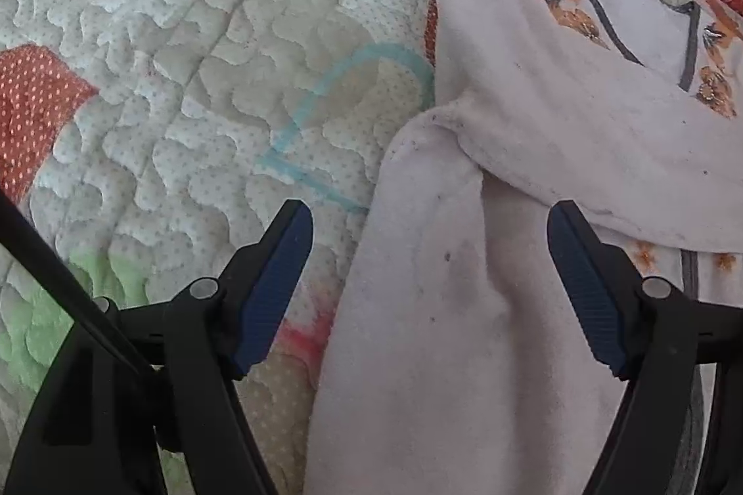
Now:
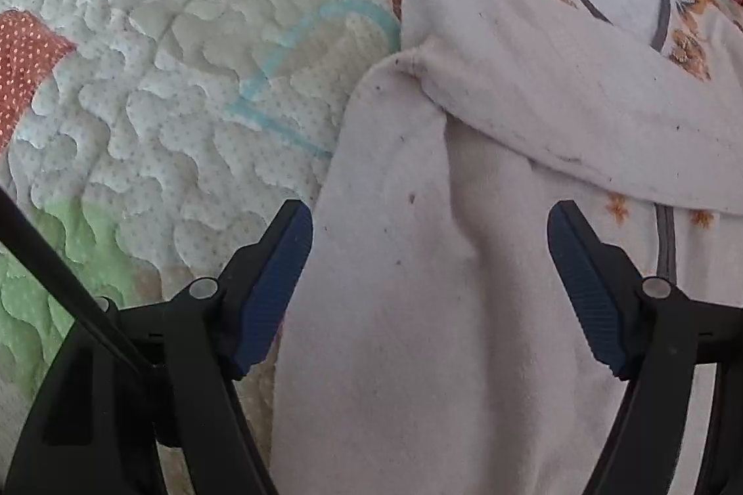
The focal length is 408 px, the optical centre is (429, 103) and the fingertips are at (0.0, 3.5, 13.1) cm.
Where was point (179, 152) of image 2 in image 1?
[209, 206]
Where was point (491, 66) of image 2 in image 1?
[526, 118]
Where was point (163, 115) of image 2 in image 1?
[192, 167]
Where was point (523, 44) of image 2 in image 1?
[557, 92]
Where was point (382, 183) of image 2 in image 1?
[418, 243]
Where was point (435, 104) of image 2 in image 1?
[472, 161]
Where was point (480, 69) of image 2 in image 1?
[516, 122]
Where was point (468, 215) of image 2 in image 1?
[503, 271]
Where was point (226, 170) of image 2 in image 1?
[258, 225]
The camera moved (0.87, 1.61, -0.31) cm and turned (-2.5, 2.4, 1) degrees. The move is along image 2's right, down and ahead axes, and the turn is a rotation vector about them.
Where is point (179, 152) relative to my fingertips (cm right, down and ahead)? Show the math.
Match in image 1: (209, 206)
Lens distortion: too large to triangulate
Depth by eye ≈ 13.7 cm
Right of the camera ≈ -9.8 cm
Down from the camera ≈ 1.9 cm
From the fingertips = (right, down, depth) − fingertips = (-9.8, 1.9, 13.7) − (0.0, 3.5, 13.1) = (-9.8, -1.6, 0.6) cm
Between the fingers? no
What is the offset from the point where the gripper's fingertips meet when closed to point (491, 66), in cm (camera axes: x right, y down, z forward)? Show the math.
Match in image 1: (526, 118)
Lens distortion: small
Corrected for the turn = (526, 118) rotated by (2.5, -2.4, -1) degrees = (508, 99)
Disparity in y = 99 − 66 = 33 px
Pixels from centre = 99 − 103 = -4 px
Depth = (focal length × move down − pixels from centre × move ahead) / disparity = (408 × 1.61 − (-4) × (-0.31)) / 33 = (656.88 − 1.24) / 33 = 655.64 / 33 = 19.9 cm
Right of the camera = (x − centre x) × depth / focal length = (491 − 429) × 19.9 / 408 = 3.0 cm
Down from the camera = (y − centre y) × depth / focal length = (66 − 103) × 19.9 / 408 = -1.8 cm
From the fingertips = (right, down, depth) − fingertips = (3.0, -1.8, 19.9) − (0.0, 3.5, 13.1) = (3.0, -5.3, 6.8) cm
Between the fingers? no
